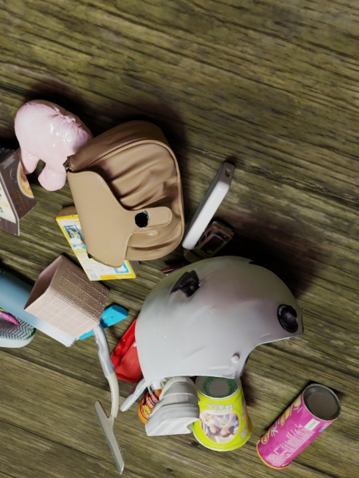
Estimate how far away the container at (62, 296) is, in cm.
104.7
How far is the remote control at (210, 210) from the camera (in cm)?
83.1
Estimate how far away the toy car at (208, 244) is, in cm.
89.5
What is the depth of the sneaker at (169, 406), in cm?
109.6
